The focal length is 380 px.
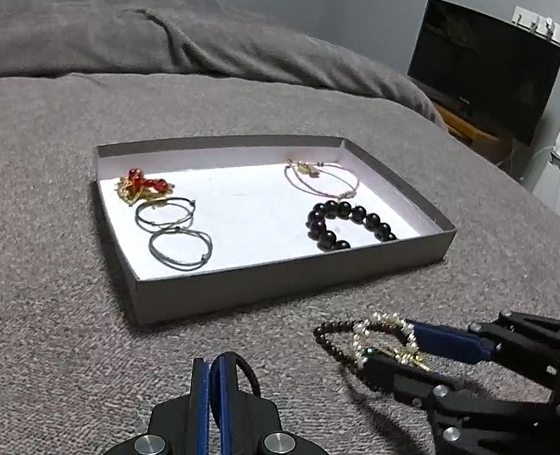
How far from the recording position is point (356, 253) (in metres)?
0.26

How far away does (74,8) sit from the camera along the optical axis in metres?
0.76

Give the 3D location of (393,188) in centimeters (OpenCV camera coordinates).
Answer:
(12.5, -4.4, 40.8)

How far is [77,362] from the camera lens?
173 millimetres

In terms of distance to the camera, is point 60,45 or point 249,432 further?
point 60,45

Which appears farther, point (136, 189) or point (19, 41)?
point (19, 41)

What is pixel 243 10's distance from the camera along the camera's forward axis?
1302 mm

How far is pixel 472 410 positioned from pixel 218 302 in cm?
15.4

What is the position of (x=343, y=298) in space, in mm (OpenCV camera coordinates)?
(46, 50, 268)

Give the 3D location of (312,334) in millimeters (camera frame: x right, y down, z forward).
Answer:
(22, 66, 234)

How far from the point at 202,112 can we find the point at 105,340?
1.340 ft

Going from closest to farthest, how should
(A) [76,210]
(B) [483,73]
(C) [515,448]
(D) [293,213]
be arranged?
(C) [515,448] → (A) [76,210] → (D) [293,213] → (B) [483,73]

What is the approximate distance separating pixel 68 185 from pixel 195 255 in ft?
0.49

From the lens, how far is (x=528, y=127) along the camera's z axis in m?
1.23

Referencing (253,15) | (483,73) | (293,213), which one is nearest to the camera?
(293,213)

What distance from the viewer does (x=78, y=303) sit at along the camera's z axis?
207 mm

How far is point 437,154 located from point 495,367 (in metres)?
0.52

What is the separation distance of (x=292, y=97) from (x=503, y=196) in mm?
432

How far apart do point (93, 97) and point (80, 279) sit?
0.41 m

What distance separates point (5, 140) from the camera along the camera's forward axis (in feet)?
1.15

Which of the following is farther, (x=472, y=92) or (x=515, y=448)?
(x=472, y=92)

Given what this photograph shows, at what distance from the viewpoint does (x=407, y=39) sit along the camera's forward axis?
1.82m

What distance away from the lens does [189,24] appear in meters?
0.71
